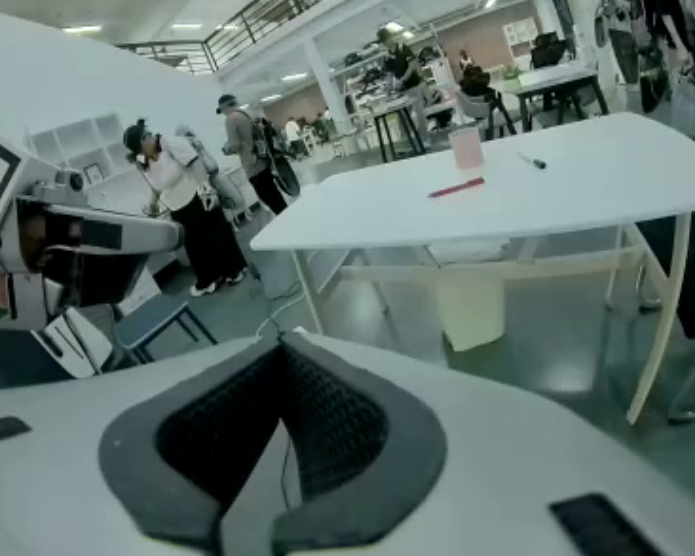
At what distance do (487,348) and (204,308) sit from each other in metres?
1.975

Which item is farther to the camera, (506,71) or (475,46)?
(475,46)

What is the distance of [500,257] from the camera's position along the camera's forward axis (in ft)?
2.987

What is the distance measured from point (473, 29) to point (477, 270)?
610.0 cm

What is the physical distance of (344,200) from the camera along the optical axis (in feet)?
2.948

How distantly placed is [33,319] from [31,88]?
3.042 m

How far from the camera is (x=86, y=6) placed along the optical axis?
93.44 inches

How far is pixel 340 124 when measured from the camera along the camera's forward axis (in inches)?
183.08

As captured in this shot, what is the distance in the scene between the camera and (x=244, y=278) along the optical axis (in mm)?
2441

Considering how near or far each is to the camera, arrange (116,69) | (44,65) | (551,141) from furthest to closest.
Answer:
1. (116,69)
2. (44,65)
3. (551,141)

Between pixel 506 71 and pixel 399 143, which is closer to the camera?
pixel 506 71

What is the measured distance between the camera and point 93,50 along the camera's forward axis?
1592 millimetres

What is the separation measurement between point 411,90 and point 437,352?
3.268 m

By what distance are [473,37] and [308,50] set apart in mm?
3391

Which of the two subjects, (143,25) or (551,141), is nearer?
(551,141)

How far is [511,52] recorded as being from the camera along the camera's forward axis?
4.108m

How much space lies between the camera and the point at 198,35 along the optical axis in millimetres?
3968

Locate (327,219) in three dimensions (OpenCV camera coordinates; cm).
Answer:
(-5.5, -16.7, 81.8)

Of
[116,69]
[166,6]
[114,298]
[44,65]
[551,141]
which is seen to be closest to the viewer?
[114,298]

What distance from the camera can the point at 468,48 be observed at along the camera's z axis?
444.5 cm

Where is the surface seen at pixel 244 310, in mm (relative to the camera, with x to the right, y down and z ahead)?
(-736, 258, 2041)

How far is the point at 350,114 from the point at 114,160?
3.975 m

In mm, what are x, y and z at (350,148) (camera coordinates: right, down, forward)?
(115, -2329, 4910)
